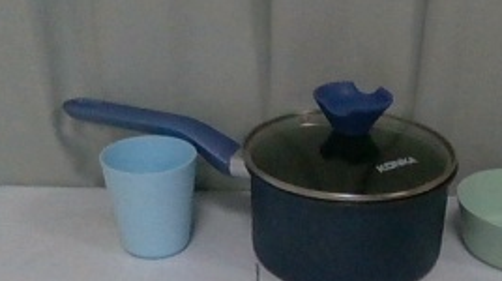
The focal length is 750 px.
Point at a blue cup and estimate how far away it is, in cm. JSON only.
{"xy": [147, 169], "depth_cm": 63.3}
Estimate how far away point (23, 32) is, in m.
0.618
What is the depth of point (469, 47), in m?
0.623
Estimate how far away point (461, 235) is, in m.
0.672
